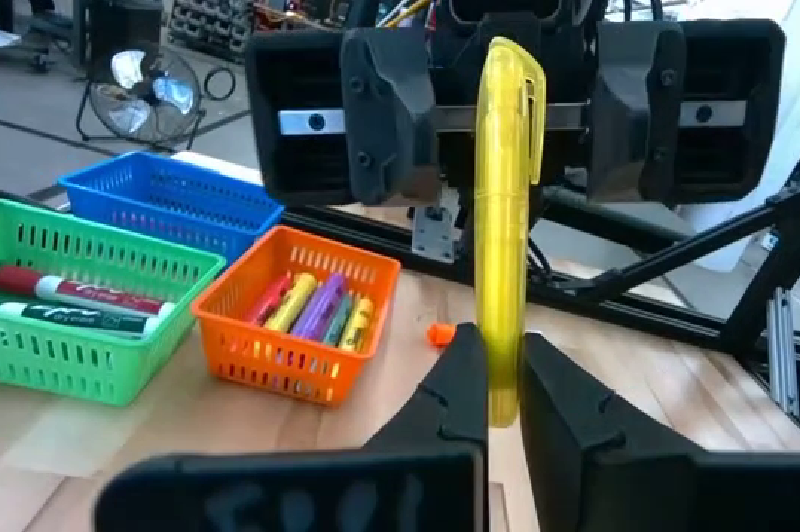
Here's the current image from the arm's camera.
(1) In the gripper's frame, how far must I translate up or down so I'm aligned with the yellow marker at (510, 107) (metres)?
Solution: 0.052 m up
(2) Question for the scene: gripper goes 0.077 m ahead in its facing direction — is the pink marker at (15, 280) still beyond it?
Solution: Yes
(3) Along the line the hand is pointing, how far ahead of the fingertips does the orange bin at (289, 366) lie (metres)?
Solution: Around 0.164 m
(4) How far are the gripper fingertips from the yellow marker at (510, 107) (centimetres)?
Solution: Around 5.5 cm
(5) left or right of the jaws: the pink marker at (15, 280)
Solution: Left
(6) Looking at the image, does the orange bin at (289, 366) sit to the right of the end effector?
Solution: No
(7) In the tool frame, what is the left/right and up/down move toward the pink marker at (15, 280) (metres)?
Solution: 0.304 m left / 0.058 m down
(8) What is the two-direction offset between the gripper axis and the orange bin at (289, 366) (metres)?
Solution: 0.120 m left / 0.104 m down
